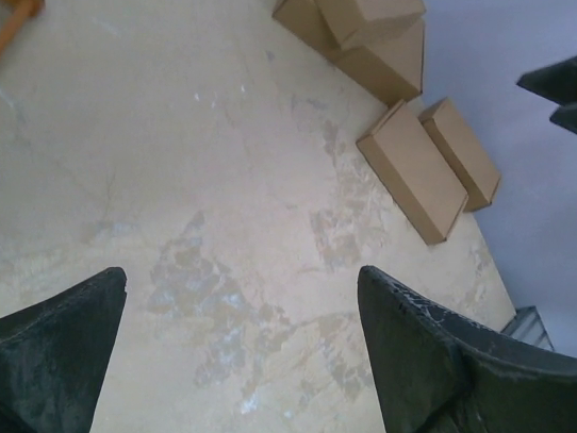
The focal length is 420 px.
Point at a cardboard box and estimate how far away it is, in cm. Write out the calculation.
Location: (397, 145)
Edges: (379, 120), (453, 226)
Span in the image = sqrt((453 - 379)^2 + (226 - 120)^2) = 129 px
Real span ≈ 20.5 cm
Depth = focal length * real span / span in the image = 420 * 20.5 / 129 = 66.7 cm
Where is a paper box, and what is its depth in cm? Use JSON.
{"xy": [297, 12], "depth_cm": 58.7}
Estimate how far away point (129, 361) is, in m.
0.358
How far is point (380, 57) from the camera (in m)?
0.622
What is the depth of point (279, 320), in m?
0.456
